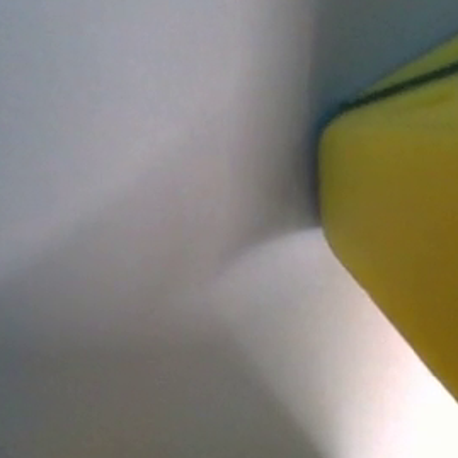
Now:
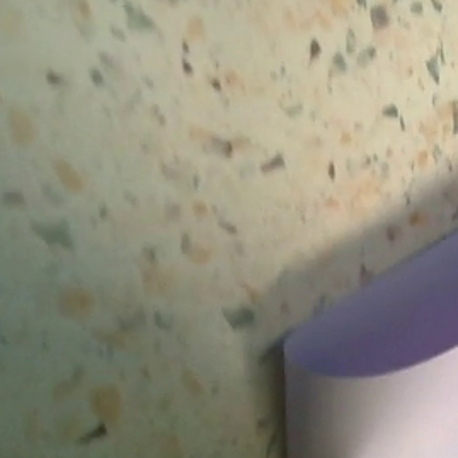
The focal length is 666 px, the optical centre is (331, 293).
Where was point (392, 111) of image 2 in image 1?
out of view
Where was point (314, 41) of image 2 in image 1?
out of view
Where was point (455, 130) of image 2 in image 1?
out of view
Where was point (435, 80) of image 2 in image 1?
out of view
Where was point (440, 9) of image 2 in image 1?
out of view
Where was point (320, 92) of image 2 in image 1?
out of view
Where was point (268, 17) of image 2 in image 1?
out of view
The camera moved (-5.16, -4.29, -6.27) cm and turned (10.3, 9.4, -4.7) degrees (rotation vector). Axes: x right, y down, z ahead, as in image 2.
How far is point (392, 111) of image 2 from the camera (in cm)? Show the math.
Same point in image 1: out of view, so can't triangulate
Depth by eye ≈ 8.7 cm
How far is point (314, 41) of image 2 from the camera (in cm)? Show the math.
Same point in image 1: out of view, so can't triangulate
Depth by eye ≈ 7.5 cm
